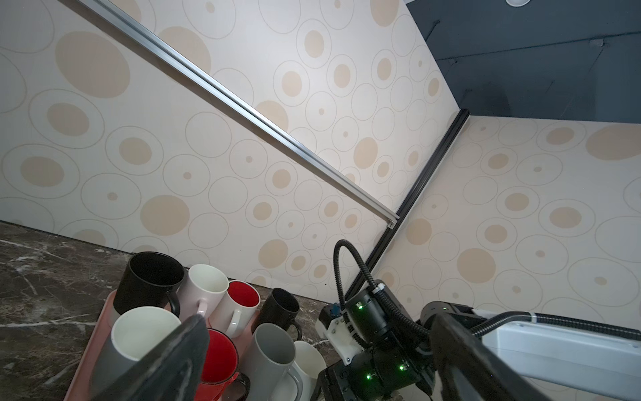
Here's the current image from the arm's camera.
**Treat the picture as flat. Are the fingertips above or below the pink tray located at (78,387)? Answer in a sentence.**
In the picture, the fingertips are above the pink tray located at (78,387).

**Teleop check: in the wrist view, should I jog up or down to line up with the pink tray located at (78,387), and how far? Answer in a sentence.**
In the wrist view, the vertical jog that puts the tool tip in line with the pink tray is 236 mm down.

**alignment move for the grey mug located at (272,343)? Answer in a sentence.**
For a straight-on approach to the grey mug located at (272,343), shift the end effector 83 mm to the left and 319 mm down.

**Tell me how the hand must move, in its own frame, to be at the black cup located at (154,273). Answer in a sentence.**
Measured from the fingertips in gripper coordinates, the black cup located at (154,273) lies 300 mm to the left, 211 mm down and 249 mm forward.

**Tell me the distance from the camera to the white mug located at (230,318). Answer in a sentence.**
From where the picture was taken, the white mug located at (230,318) is about 461 mm away.

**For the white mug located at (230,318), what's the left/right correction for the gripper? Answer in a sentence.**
To line the gripper up with the white mug located at (230,318), it needs to move 179 mm to the left.

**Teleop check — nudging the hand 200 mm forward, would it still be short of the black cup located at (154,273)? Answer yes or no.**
yes

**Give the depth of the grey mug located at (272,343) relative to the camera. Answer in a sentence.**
The grey mug located at (272,343) sits 413 mm from the camera.

